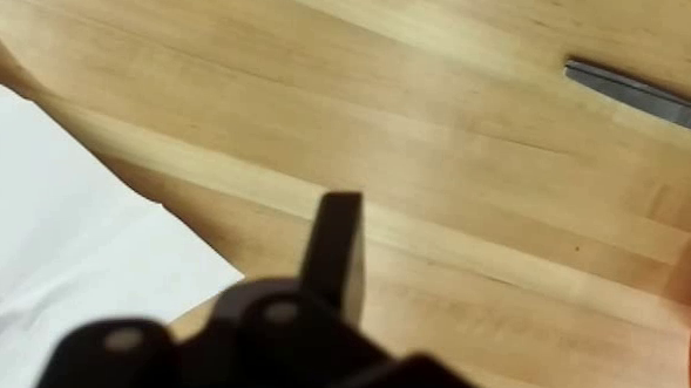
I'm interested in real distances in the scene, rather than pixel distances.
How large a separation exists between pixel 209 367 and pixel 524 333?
0.484 m

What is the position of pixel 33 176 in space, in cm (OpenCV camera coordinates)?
(-17.2, -1.1, 50.4)

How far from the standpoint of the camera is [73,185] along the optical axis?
50.7 centimetres

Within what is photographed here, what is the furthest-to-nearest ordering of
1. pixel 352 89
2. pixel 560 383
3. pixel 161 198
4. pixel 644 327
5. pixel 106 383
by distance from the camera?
pixel 560 383 > pixel 644 327 > pixel 161 198 > pixel 352 89 > pixel 106 383

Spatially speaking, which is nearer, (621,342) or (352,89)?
(352,89)

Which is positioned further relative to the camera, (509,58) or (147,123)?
(147,123)

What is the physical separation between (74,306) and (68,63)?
17.3 cm

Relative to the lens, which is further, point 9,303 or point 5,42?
point 9,303

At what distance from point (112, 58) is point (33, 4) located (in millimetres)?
45

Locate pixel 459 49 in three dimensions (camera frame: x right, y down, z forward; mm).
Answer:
(60, -76, 444)

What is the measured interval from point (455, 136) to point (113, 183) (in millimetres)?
195

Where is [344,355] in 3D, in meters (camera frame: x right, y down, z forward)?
(0.000, 0.020, 0.107)

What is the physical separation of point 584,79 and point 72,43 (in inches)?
10.55

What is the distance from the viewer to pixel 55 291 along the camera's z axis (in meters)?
0.560

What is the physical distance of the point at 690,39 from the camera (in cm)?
43.0

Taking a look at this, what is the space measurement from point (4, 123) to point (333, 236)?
39.1 cm

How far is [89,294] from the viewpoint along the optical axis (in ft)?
1.836

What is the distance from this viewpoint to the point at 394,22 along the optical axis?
1.437 ft

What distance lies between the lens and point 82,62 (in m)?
0.467

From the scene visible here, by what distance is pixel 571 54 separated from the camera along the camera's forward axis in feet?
1.447

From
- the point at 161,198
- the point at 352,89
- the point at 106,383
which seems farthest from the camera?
the point at 161,198

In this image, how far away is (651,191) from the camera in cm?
49.2

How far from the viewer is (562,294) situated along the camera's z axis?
548mm
